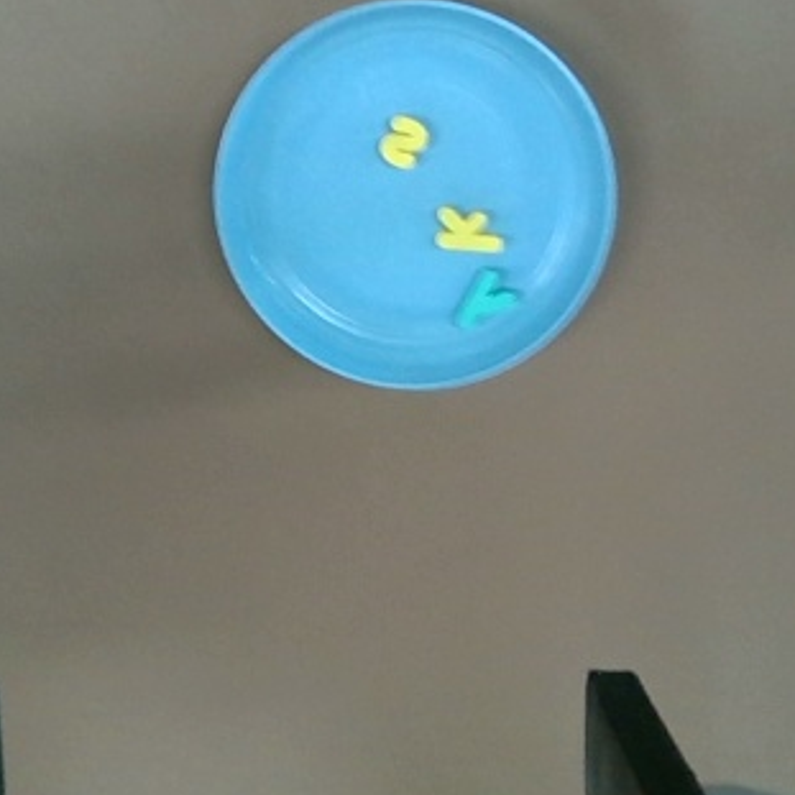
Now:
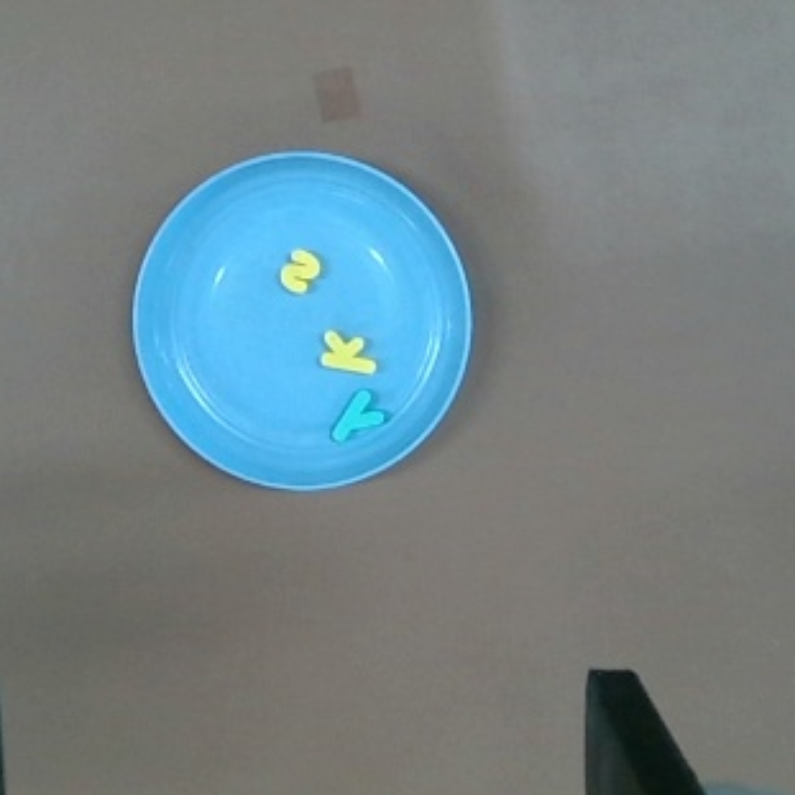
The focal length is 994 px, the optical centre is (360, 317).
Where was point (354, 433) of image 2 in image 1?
[480, 318]
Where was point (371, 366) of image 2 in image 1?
[497, 243]
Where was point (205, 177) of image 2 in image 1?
[278, 36]
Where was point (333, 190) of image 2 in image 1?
[436, 40]
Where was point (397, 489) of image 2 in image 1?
[531, 371]
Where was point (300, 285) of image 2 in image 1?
[405, 157]
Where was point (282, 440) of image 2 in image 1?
[400, 332]
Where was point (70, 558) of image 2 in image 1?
[183, 467]
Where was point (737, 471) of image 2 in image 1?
out of view
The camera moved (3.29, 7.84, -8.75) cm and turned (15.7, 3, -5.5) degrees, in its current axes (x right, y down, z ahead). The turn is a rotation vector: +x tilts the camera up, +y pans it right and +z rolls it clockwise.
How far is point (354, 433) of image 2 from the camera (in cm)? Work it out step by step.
Same point in image 1: (480, 318)
Lens distortion: small
Without the rotation = (480, 318) rotated by (-15.7, -3, 5.5) degrees = (417, 606)
Parallax in y = 606 - 433 = 173 px
Pixels from centre = 606 - 317 = 289 px
Depth = (focal length · move down - pixels from centre · move ahead) / parallax = (994 · 7.84 - 289 · (-8.75)) / 173 = (7792.96 - (-2528.75)) / 173 = 10321.71 / 173 = 59.7 cm
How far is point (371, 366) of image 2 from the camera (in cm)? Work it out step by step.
Same point in image 1: (497, 243)
Lens distortion: small
Without the rotation = (497, 243) rotated by (-15.7, -3, 5.5) degrees = (439, 529)
Parallax in y = 529 - 366 = 163 px
Pixels from centre = 529 - 317 = 212 px
Depth = (focal length · move down - pixels from centre · move ahead) / parallax = (994 · 7.84 - 212 · (-8.75)) / 163 = (7792.96 - (-1855)) / 163 = 9647.96 / 163 = 59.2 cm
